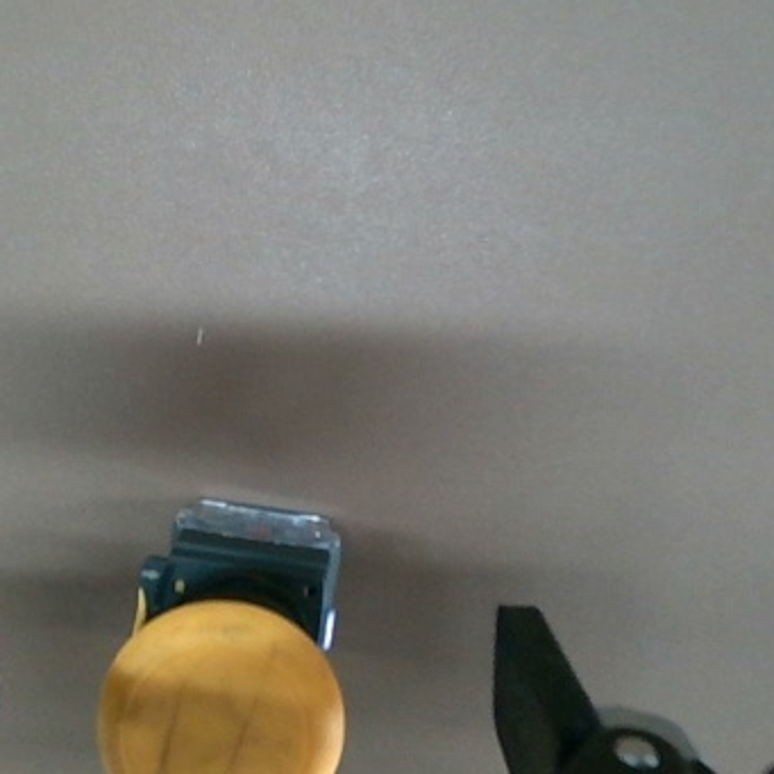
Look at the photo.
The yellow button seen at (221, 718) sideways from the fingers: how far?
left by 0.3 cm
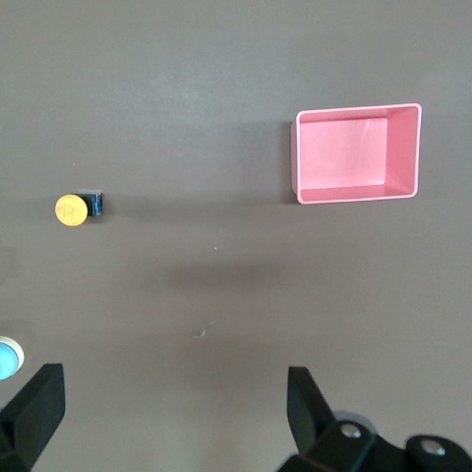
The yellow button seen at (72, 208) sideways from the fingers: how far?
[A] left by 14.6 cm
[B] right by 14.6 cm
A
